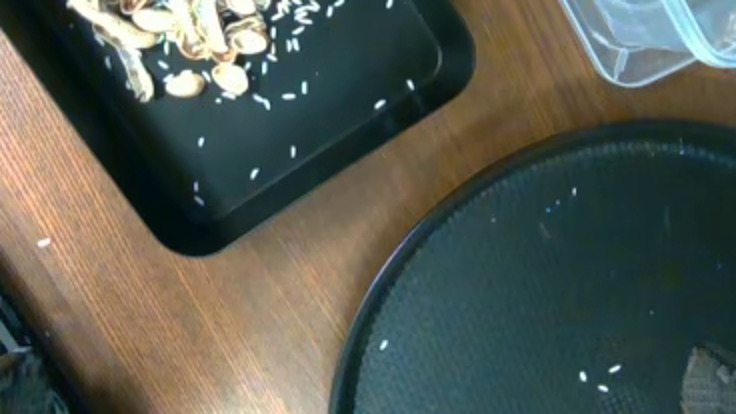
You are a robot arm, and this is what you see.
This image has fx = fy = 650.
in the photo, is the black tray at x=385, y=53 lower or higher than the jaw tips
higher

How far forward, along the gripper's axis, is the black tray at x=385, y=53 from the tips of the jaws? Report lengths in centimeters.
approximately 27.4 centimeters

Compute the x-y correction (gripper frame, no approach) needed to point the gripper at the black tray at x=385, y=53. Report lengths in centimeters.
right 0.7 centimeters / down 3.6 centimeters

